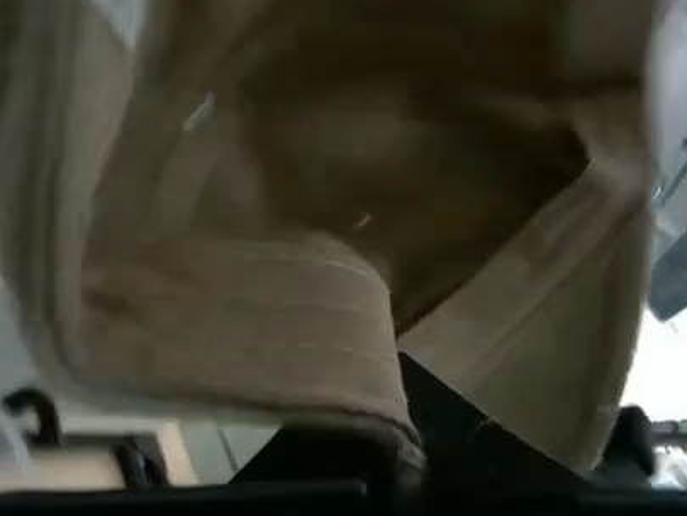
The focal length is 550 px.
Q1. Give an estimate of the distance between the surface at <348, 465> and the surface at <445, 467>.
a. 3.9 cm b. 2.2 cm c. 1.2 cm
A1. c. 1.2 cm

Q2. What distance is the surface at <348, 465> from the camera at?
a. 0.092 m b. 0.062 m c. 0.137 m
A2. b. 0.062 m

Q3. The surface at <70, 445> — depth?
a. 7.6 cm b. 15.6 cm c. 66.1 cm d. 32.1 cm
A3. c. 66.1 cm

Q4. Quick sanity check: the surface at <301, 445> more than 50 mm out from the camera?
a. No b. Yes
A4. b. Yes

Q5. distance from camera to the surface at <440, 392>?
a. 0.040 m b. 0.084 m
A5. b. 0.084 m

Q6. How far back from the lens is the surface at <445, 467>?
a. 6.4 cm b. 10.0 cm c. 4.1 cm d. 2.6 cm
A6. a. 6.4 cm

